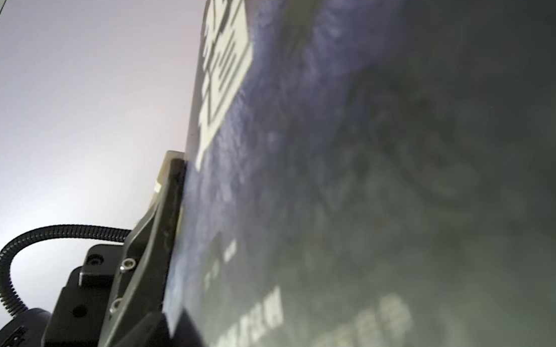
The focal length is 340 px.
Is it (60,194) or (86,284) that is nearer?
(86,284)

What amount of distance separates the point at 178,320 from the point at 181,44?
62.6 centimetres

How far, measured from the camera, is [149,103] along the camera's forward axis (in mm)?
657

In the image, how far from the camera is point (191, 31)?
2.102ft

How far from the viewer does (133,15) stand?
646 millimetres

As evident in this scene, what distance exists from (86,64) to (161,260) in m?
0.655

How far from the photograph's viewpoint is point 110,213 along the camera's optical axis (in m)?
0.673

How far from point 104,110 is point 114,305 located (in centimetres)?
59.4

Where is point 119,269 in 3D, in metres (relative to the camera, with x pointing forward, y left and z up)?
(0.174, 0.076, -0.043)

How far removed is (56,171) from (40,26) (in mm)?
266

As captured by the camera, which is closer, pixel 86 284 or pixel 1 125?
pixel 86 284

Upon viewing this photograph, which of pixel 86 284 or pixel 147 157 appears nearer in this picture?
pixel 86 284

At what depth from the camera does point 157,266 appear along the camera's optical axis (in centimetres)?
13.9

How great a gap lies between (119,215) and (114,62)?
275mm

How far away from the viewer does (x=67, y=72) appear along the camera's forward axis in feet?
2.175

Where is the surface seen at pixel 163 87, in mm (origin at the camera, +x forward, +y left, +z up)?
(653, 218, 158)

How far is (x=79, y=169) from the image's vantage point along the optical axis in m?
0.672

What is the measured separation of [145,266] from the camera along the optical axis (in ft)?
0.455

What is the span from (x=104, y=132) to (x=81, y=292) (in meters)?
0.555

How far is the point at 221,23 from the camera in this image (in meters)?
0.126

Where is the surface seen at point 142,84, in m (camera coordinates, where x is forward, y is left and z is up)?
(0.655, 0.258, 0.163)
